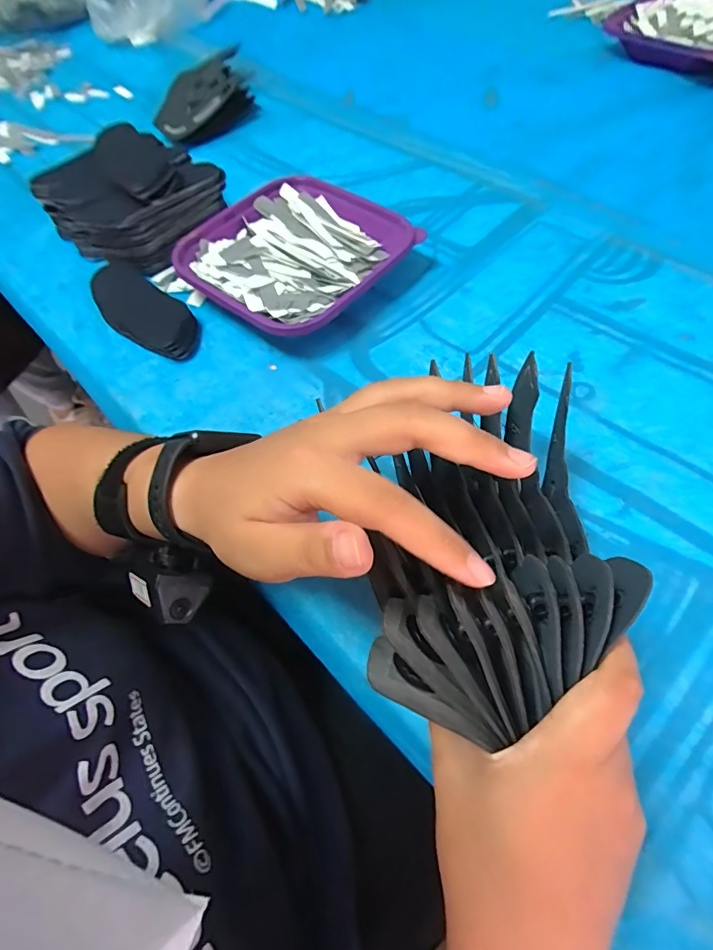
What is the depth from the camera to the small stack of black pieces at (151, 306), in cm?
43.6
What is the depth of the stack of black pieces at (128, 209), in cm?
48.2
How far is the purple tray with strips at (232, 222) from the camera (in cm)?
44.7
